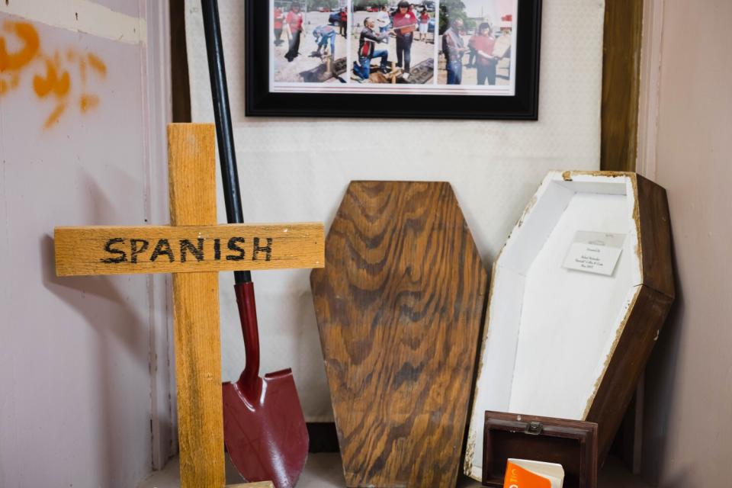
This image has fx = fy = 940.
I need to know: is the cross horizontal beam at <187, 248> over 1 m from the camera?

Yep.

